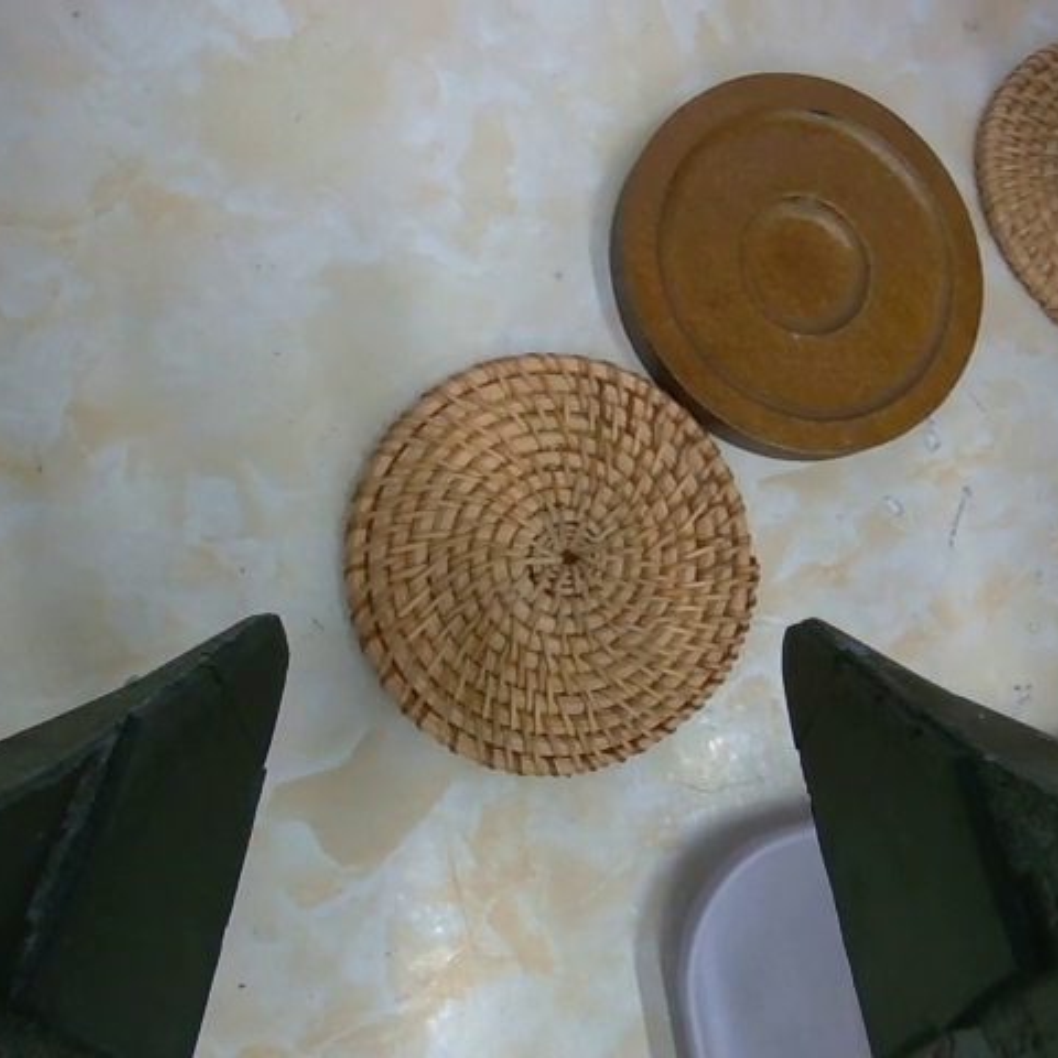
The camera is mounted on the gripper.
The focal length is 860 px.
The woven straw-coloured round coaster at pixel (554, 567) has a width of 4.1 inches.
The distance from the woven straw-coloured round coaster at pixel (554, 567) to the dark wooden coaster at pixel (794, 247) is 4.5 inches.
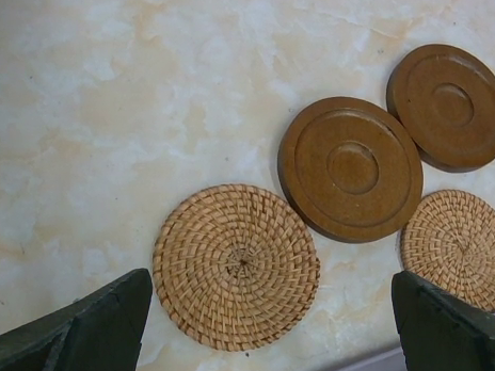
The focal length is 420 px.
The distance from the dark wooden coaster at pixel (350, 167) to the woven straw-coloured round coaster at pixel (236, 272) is 4.4 inches.
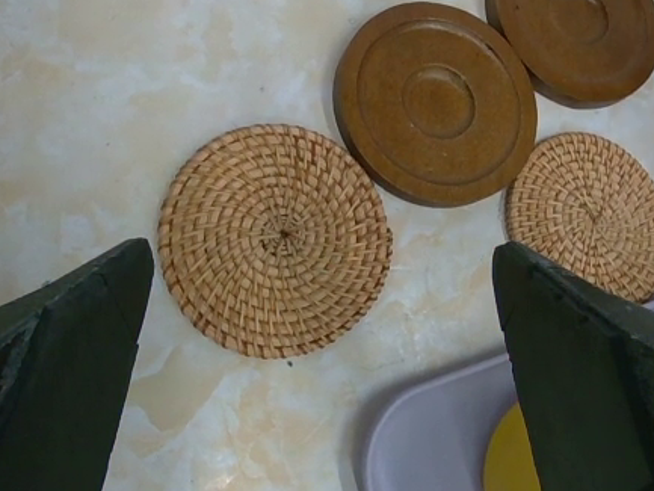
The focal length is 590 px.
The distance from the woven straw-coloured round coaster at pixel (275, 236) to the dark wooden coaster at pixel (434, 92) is 4.4 inches.
